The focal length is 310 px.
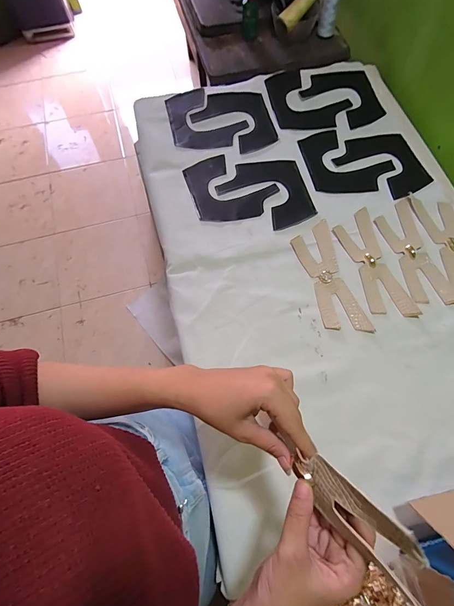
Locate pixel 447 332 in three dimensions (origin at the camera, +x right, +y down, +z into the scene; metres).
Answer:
(0.373, 0.050, 0.512)

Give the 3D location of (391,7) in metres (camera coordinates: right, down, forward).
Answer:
(0.379, -0.673, 0.742)

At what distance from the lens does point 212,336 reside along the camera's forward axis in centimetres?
53.9

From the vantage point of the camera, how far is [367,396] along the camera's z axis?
480 millimetres

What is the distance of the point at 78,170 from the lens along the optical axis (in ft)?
5.61

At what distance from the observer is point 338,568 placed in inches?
8.96

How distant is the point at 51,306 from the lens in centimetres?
137.4

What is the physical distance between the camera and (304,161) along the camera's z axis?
0.69 metres

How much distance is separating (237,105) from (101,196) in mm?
1119

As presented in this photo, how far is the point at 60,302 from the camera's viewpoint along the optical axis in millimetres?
1377

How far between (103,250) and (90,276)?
5.58 inches

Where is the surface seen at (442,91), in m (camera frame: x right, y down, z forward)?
(0.453, -0.440, 0.665)

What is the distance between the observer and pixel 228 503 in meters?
0.43

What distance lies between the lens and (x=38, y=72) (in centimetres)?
207.5

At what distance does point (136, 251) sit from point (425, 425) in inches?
50.57

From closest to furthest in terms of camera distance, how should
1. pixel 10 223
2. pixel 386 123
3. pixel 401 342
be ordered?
pixel 401 342
pixel 386 123
pixel 10 223

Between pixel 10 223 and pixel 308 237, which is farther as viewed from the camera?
pixel 10 223

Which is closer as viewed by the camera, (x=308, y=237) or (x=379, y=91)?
(x=308, y=237)

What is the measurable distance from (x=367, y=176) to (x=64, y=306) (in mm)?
1250

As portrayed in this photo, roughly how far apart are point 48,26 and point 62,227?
1.47 meters

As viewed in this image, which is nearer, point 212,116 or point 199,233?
point 199,233

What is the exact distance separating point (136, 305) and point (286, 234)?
0.92 m

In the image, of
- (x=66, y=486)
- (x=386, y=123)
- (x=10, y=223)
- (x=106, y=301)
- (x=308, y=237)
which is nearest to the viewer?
(x=66, y=486)
